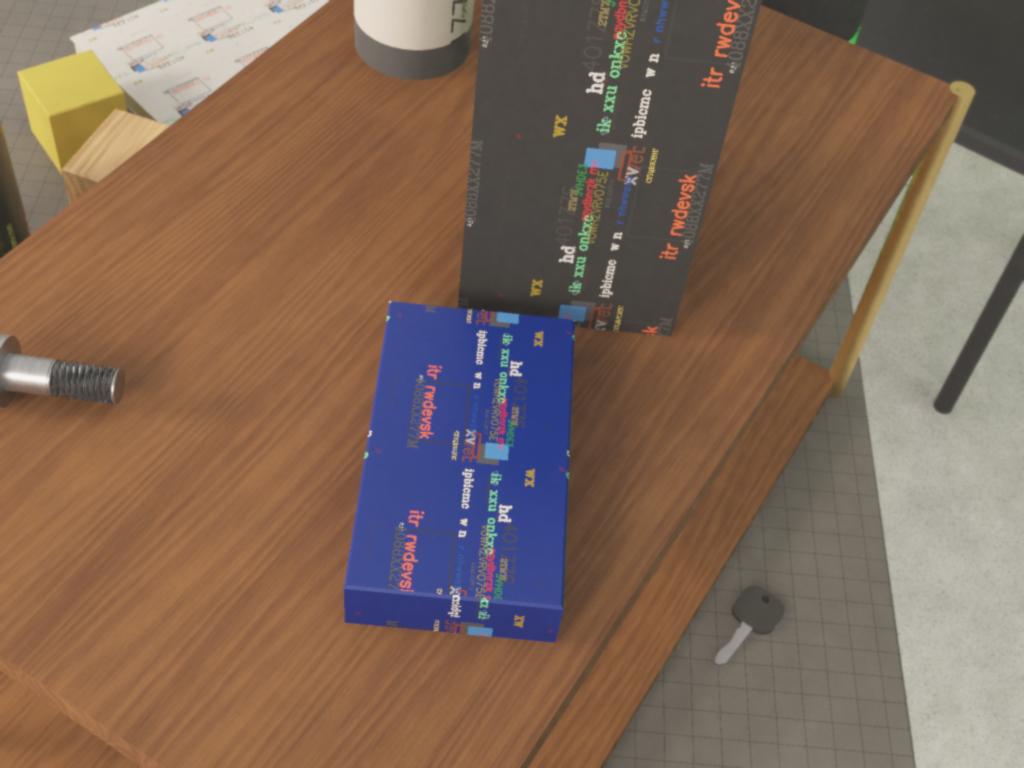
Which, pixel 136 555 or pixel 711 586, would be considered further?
pixel 711 586

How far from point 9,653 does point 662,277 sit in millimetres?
230

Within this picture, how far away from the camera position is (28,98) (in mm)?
776

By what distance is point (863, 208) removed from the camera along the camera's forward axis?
521 mm

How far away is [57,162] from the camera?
2.561 feet

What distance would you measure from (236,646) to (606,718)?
24.6 centimetres

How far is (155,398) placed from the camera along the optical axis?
435mm

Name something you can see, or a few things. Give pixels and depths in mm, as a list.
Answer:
- block (69, 102): 759 mm
- box (465, 476): 401 mm

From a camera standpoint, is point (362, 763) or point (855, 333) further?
point (855, 333)

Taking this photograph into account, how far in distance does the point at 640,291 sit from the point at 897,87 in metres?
0.192

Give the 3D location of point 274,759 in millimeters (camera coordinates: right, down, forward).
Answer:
(-64, 101, 363)

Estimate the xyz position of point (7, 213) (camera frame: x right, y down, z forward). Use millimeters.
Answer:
(-240, -81, 644)

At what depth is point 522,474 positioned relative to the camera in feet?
1.323

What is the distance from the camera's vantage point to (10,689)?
1.874 ft

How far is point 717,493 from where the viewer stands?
0.666m

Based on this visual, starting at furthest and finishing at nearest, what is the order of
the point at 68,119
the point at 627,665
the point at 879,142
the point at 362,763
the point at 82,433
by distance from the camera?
1. the point at 68,119
2. the point at 627,665
3. the point at 879,142
4. the point at 82,433
5. the point at 362,763

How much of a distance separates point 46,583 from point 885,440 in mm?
1653

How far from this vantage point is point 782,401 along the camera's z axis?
2.320 feet
